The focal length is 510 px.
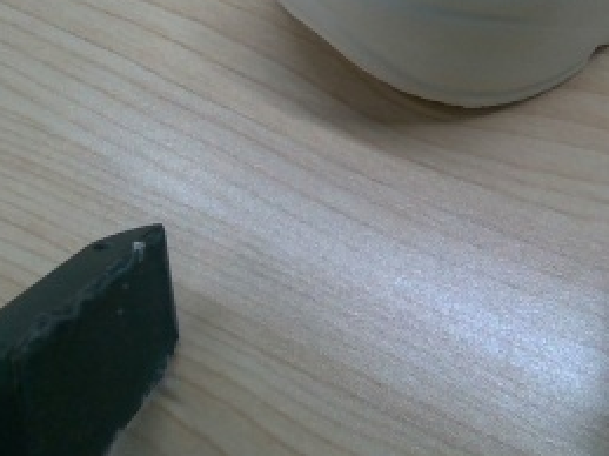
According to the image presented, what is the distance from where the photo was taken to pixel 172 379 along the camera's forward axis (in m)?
0.101

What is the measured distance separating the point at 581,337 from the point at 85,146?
11.6 centimetres

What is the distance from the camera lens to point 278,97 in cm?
12.5

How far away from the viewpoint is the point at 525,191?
10.6cm

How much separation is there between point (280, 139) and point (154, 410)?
62 mm

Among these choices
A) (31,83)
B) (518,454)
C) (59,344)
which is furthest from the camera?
(31,83)

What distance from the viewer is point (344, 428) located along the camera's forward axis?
0.093m

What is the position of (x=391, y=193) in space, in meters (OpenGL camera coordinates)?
(0.019, 0.008, -0.110)

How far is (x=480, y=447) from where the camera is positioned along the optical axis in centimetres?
8.8

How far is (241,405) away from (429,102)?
79mm

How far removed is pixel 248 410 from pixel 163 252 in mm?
34

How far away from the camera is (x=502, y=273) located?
0.100 m

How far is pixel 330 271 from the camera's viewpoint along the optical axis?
10.5cm

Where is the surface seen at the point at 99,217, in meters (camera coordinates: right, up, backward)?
(-0.043, 0.002, -0.118)

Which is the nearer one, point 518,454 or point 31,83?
point 518,454

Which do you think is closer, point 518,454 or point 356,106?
point 518,454

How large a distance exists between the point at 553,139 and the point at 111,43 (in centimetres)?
11.4

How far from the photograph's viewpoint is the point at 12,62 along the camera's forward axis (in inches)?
5.53

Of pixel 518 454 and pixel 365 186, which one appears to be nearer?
pixel 518 454

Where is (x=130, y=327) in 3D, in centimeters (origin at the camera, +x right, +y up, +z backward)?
(-2.4, -1.4, -7.6)

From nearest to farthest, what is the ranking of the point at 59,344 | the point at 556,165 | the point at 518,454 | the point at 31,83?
the point at 59,344 < the point at 518,454 < the point at 556,165 < the point at 31,83

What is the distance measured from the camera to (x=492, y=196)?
107mm

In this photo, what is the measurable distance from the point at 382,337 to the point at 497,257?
29mm
